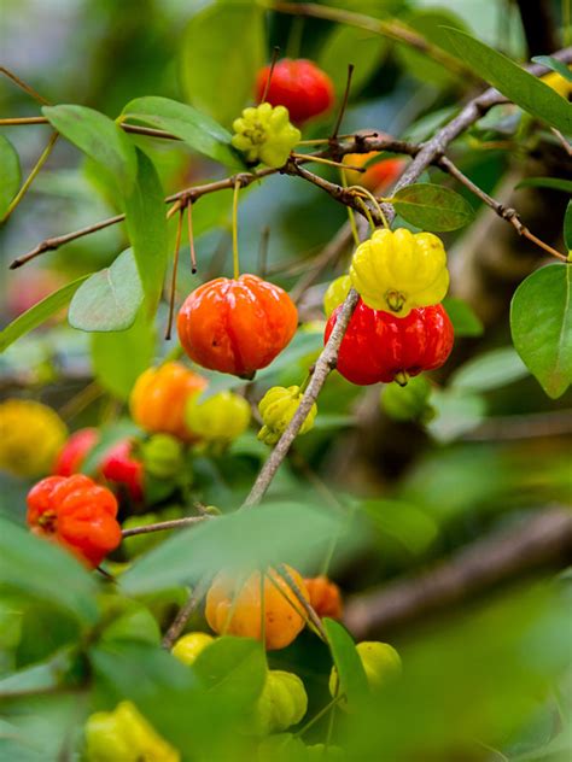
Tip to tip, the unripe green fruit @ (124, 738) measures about 17 millimeters.
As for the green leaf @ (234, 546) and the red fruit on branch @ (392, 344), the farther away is the red fruit on branch.
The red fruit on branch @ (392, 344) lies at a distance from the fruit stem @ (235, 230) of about 47 millimeters.
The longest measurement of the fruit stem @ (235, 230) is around 23 millimeters.
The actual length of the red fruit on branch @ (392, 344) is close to 27 millimeters.
